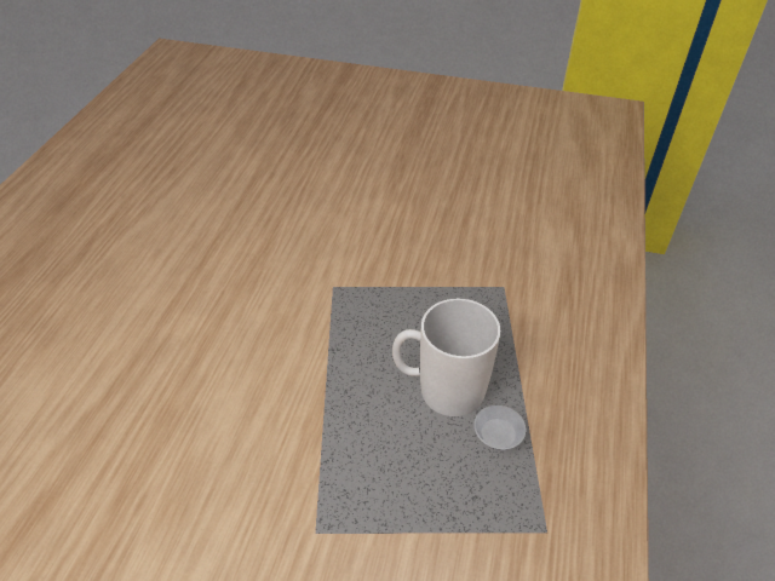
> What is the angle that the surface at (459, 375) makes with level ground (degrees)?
89°
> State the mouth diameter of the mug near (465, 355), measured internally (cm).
8.1 cm
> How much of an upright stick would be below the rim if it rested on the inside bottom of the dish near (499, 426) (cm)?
1.4 cm
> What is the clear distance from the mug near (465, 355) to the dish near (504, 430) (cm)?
1.0 cm
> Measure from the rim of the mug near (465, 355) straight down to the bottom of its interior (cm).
11.1 cm
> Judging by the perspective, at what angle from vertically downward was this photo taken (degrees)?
44°
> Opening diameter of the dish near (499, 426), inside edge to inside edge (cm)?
5.4 cm
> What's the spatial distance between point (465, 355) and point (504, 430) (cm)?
10.4 cm
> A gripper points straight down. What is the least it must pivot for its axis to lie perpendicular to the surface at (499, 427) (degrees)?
0°
